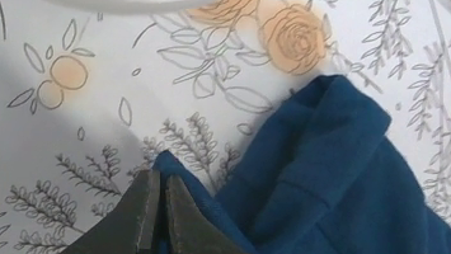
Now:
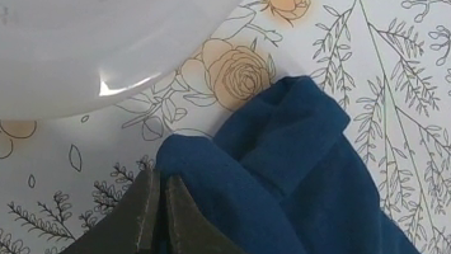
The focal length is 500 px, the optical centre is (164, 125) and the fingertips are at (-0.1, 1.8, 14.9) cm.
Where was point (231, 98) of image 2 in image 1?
[284, 58]
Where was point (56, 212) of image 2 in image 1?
[104, 167]
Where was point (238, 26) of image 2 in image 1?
out of view
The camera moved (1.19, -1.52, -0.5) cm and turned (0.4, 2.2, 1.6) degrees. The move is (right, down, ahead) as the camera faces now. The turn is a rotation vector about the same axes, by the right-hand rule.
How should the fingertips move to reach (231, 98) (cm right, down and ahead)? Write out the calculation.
In image 1: (284, 58)
Lens distortion: small
With the camera's turn undone = (284, 58) rotated by (-0.4, -2.2, -1.6) degrees = (262, 59)
Parallax in y = 59 - 98 = -39 px
Pixels from centre = 59 - 125 = -66 px
Depth = (focal length · move down - pixels from centre · move ahead) / parallax = (500 · (-1.52) - (-66) · (-0.5)) / (-39) = (-760 - 33) / (-39) = -793 / (-39) = 20.3 cm
Right of the camera = (x - centre x) · depth / focal length = (231 - 164) · 20.3 / 500 = 2.7 cm
Down from the camera = (y - centre y) · depth / focal length = (98 - 125) · 20.3 / 500 = -1.1 cm
Offset = (right, down, depth) - fingertips = (2.7, -1.1, 20.3) - (-0.1, 1.8, 14.9) = (2.8, -2.9, 5.4) cm
Is that point where the fingertips would close? no
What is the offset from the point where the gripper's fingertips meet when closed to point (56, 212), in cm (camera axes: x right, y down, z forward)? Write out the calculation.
In image 1: (104, 167)
Lens distortion: small
With the camera's turn undone = (104, 167) rotated by (-0.4, -2.2, -1.6) degrees = (86, 173)
Parallax in y = 173 - 212 = -39 px
Pixels from centre = 173 - 125 = 48 px
Depth = (focal length · move down - pixels from centre · move ahead) / parallax = (500 · (-1.52) - 48 · (-0.5)) / (-39) = (-760 - (-24)) / (-39) = -736 / (-39) = 18.9 cm
Right of the camera = (x - centre x) · depth / focal length = (56 - 164) · 18.9 / 500 = -4.1 cm
Down from the camera = (y - centre y) · depth / focal length = (212 - 125) · 18.9 / 500 = 3.3 cm
Offset = (right, down, depth) - fingertips = (-4.1, 3.3, 18.9) - (-0.1, 1.8, 14.9) = (-4.0, 1.5, 4.0) cm
Is that point where the fingertips would close? no
